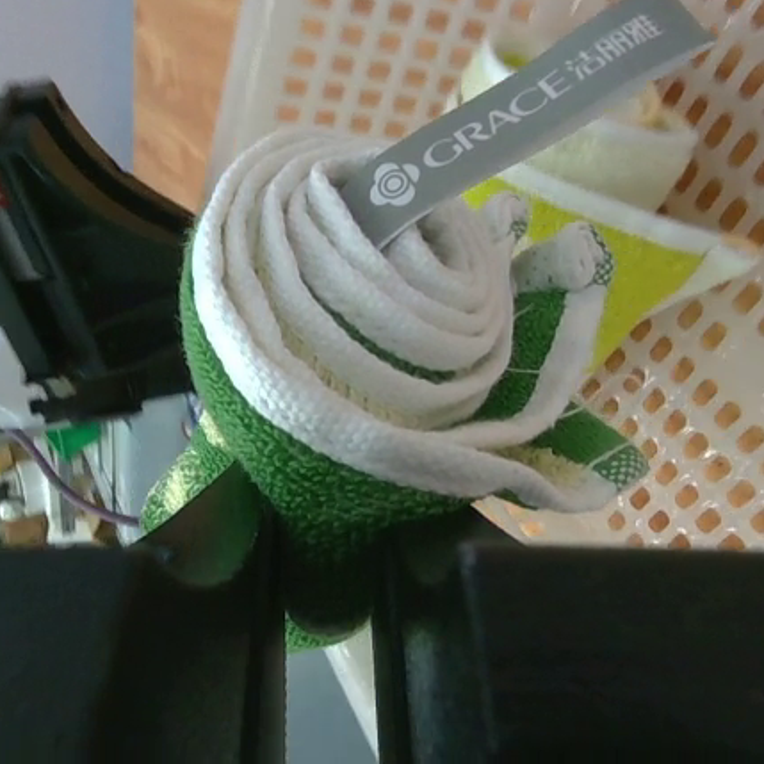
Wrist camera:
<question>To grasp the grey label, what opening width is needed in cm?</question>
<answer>1.2cm</answer>
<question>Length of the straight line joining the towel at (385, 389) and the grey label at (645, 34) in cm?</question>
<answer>7.2cm</answer>
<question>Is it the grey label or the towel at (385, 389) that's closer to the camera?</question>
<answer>The towel</answer>
